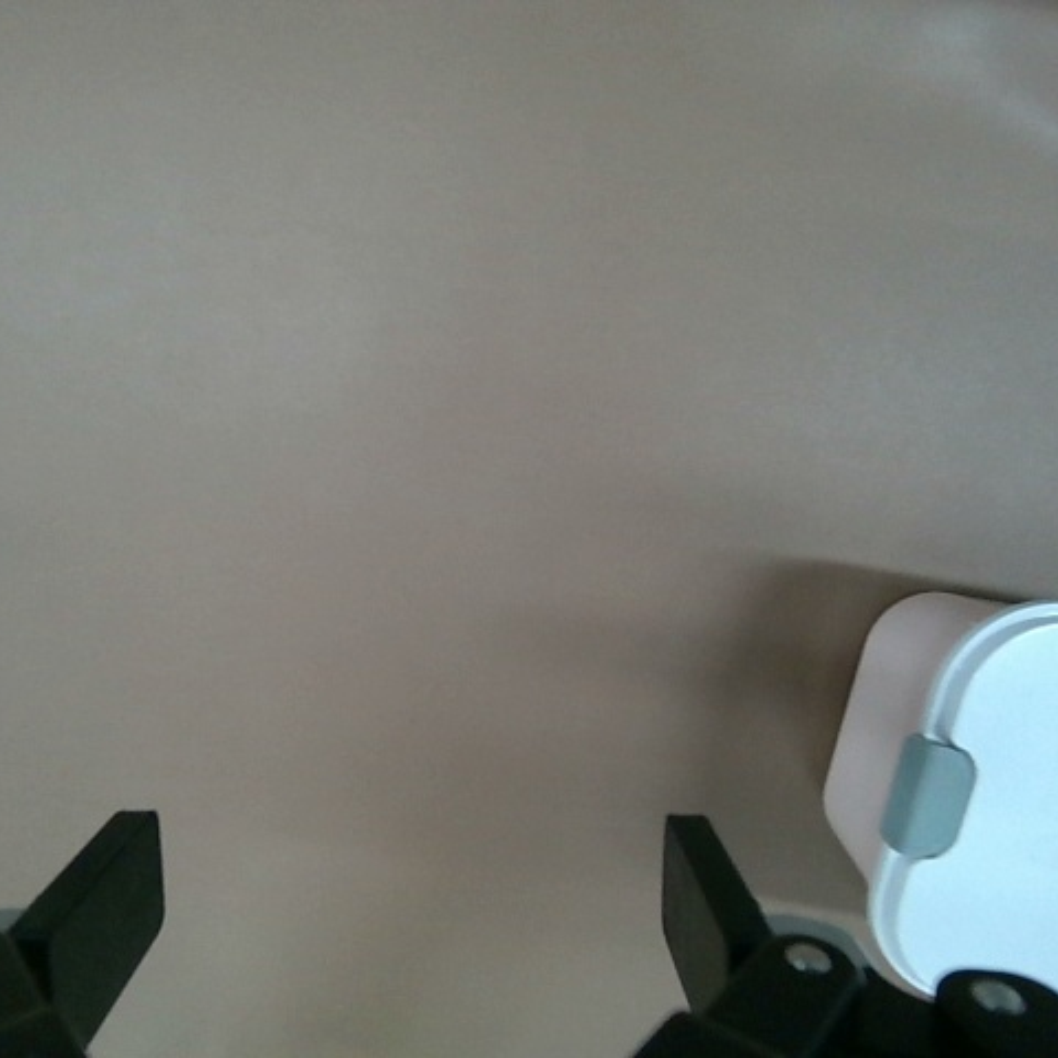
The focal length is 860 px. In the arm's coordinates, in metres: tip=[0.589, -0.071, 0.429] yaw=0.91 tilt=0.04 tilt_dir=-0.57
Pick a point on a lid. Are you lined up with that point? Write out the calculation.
Lid: pixel (1023, 821)
Going straight down, the gripper lands at: (448, 546)
Offset right in the picture ≈ 0.313 m
Offset up in the picture ≈ -0.139 m
Picture right, in the arm's axes = (cos(yaw), sin(yaw)) = (cos(0.91), sin(0.91)) = (0.614, 0.790)
Picture up, in the arm's axes = (-sin(yaw), cos(yaw)) = (-0.790, 0.614)
Move = offset right × picture right + offset up × picture up = 0.313 × (0.614, 0.790) + (-0.139) × (-0.790, 0.614) = (0.302, 0.162) m
Target = tip + move = (0.589, -0.071) + (0.302, 0.162) = (0.891, 0.091) m
Distance to move = √(0.302² + 0.162²) = 0.343 m
Lined up (within 0.02 m)? 0.343 ≥ 0.02, so no
